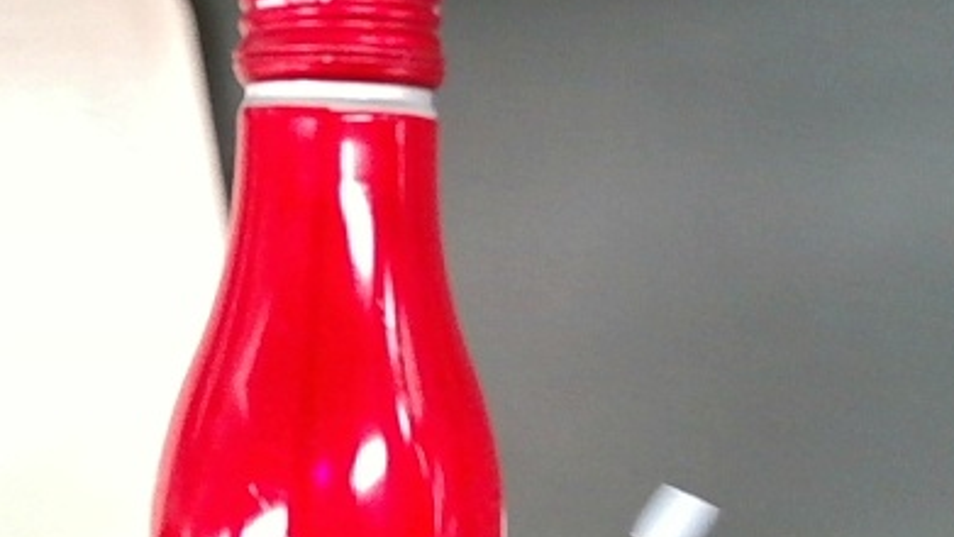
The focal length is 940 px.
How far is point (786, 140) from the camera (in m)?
0.36
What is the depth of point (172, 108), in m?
0.35
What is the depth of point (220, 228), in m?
0.36
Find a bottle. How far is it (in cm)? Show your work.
Position in the image: (330, 526)
Edge pixels: (176, 408), (484, 408)
Apparent span = 484 - 176 = 308 px
True span ≈ 4.3 cm
Distance = focal length × true span / apparent span = 940 × 4.3 / 308 = 13.1 cm
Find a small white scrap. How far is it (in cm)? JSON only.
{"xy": [677, 518], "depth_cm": 38.6}
